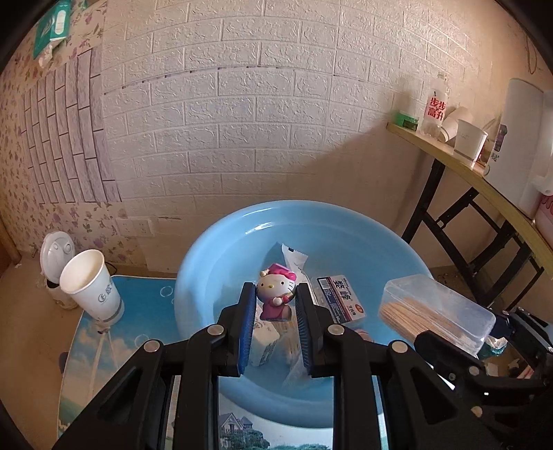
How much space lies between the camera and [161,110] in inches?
18.06

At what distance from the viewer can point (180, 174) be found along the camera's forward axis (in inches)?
23.34

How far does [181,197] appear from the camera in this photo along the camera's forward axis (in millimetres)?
644

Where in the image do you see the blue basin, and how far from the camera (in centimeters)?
(214, 242), 21.4 centimeters

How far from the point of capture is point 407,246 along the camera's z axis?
0.222 metres

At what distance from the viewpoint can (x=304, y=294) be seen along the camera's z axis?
0.350 feet

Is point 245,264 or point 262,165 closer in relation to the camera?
point 245,264

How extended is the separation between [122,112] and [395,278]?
761 millimetres

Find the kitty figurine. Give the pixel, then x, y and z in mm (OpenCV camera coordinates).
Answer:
[276,293], at (0, 32, 111)

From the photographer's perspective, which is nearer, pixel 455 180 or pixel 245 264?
pixel 245 264

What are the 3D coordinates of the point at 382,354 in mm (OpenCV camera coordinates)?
(42, 47, 66)

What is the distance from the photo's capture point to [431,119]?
0.414m

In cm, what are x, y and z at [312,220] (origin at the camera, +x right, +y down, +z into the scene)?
(4.9, -1.9, 28.1)

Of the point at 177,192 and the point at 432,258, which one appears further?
the point at 432,258

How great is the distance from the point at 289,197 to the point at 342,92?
365 mm

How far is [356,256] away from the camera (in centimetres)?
27.2

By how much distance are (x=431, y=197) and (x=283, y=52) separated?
1.995ft

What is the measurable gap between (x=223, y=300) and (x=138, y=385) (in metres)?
0.173

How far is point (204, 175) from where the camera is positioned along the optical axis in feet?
1.975
